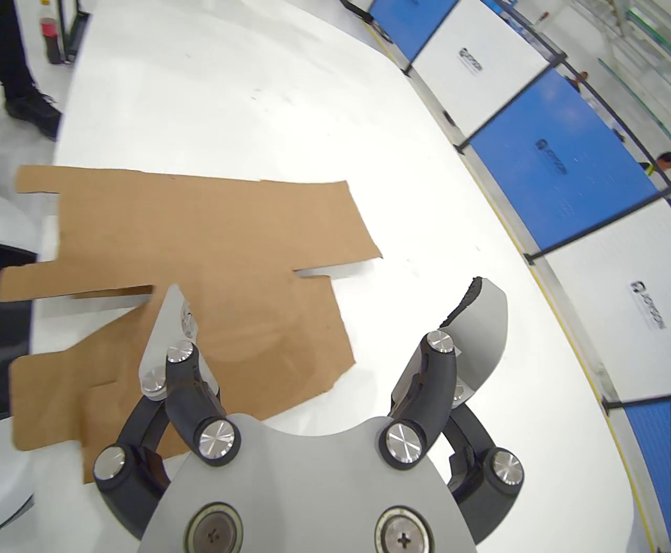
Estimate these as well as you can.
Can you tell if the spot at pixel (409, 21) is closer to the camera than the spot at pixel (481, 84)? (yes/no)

no

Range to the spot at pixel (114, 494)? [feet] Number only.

0.2

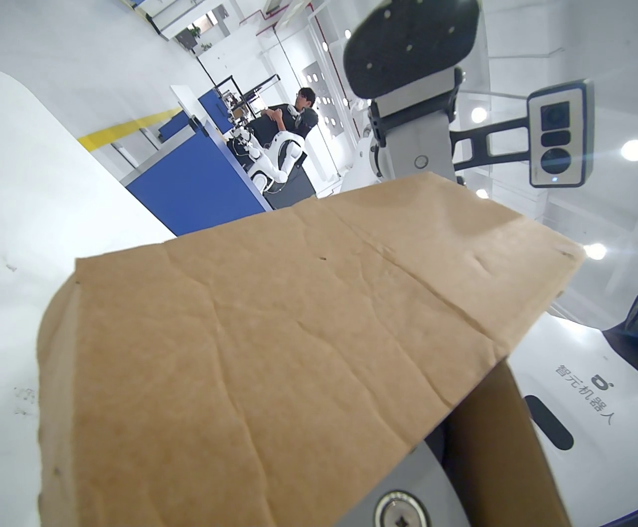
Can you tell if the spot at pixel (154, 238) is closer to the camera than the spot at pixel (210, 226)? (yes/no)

yes

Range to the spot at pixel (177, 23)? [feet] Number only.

15.6

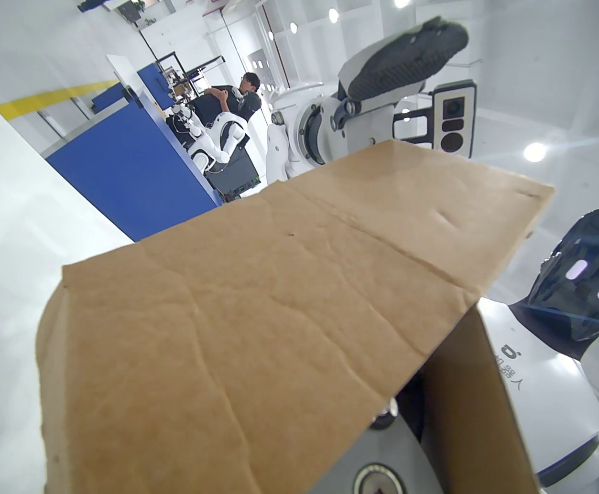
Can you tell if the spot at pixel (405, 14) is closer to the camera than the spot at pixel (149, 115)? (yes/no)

no

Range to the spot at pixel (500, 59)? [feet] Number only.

16.3

